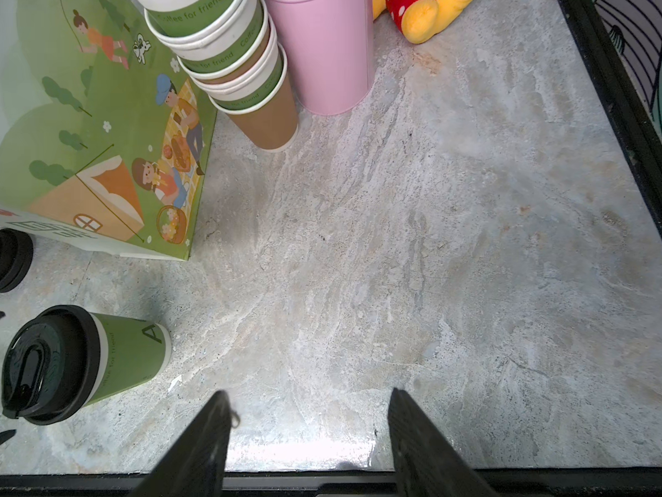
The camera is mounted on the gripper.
> The lid located at (45, 356) — how wide is it in reality?
(1) 2.8 inches (2) 5.7 inches (3) 4.0 inches
1
> Determine whether the top cup located at (181, 18) or the lid located at (45, 356) is closer to the camera.
(1) the top cup (2) the lid
1
